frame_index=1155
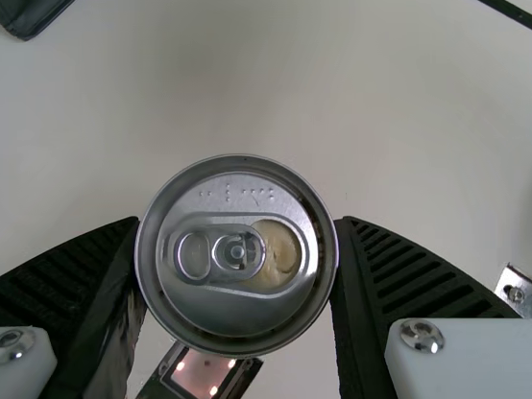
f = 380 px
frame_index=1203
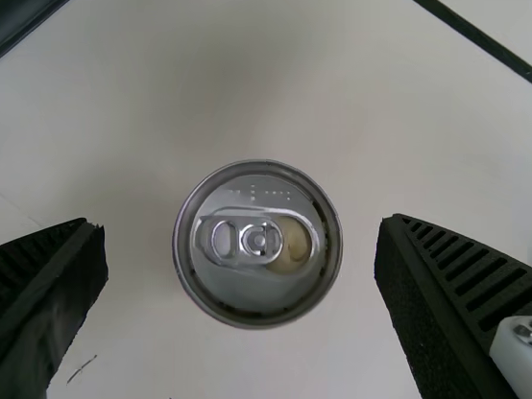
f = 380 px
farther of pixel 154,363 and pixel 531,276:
pixel 154,363
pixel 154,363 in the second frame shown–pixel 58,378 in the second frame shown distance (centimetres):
5.8
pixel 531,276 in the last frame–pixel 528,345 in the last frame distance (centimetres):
2.5
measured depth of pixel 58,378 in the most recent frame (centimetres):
23.3
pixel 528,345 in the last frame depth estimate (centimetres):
6.1
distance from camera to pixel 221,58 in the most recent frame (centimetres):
29.2
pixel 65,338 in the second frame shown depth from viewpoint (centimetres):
9.0
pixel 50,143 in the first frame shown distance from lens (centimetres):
28.9
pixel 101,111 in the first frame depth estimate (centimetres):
29.8
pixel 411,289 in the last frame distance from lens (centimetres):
9.1
